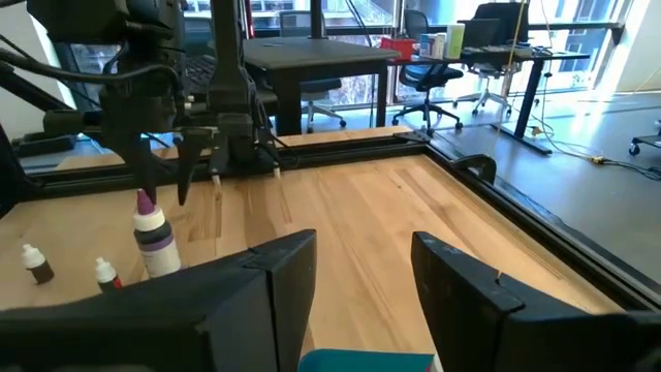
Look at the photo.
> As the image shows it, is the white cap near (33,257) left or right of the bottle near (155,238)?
Left
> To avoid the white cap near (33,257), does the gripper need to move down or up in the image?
Up
